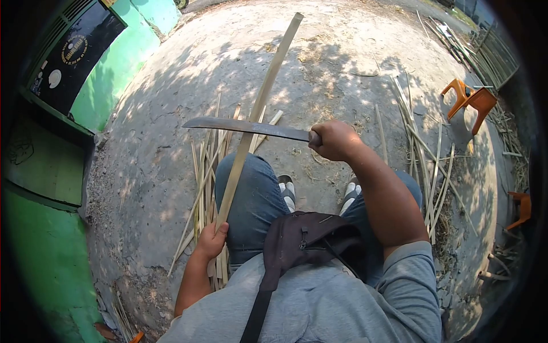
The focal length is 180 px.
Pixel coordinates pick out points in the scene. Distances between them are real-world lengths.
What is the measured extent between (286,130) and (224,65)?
3.677 ft

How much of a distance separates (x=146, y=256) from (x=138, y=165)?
58.7cm

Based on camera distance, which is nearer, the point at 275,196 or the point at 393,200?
the point at 393,200

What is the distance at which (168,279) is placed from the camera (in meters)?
0.730

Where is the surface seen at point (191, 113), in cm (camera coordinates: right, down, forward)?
(-53.7, -39.6, 99.3)

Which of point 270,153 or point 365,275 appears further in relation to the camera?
point 270,153

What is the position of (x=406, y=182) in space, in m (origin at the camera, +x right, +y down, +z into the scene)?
(0.296, 0.016, 0.316)

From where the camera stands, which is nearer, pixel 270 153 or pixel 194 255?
pixel 194 255

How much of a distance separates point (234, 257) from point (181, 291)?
0.178 m

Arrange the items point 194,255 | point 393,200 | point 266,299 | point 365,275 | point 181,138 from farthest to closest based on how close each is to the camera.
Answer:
point 181,138 > point 194,255 > point 365,275 > point 393,200 > point 266,299

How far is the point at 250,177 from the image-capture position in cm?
41.2

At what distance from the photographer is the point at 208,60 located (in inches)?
45.34

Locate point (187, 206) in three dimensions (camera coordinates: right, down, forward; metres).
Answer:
(-0.446, 0.159, 0.808)

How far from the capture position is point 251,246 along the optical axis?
0.404 metres

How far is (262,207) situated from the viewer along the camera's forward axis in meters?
0.414

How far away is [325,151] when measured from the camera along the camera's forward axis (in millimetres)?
361

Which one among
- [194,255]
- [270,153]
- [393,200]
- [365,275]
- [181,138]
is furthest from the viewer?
[181,138]

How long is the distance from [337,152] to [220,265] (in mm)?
696

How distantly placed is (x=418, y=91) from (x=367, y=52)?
481 millimetres

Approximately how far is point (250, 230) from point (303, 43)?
1.357 meters

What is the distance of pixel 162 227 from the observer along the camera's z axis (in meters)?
0.785

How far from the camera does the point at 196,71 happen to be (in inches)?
44.55

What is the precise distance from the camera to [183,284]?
0.328 m
